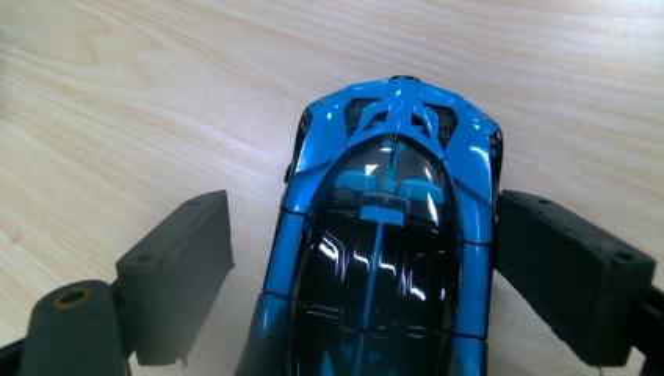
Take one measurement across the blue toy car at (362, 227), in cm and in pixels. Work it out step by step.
Actual span ≈ 5.2 cm
Opposite edges: (278, 221), (492, 238)
Span in the image = √((492 - 278)² + (238 - 221)²) = 215 px
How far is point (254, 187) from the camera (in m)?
0.138
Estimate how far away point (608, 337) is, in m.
0.061
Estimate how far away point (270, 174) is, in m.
0.139
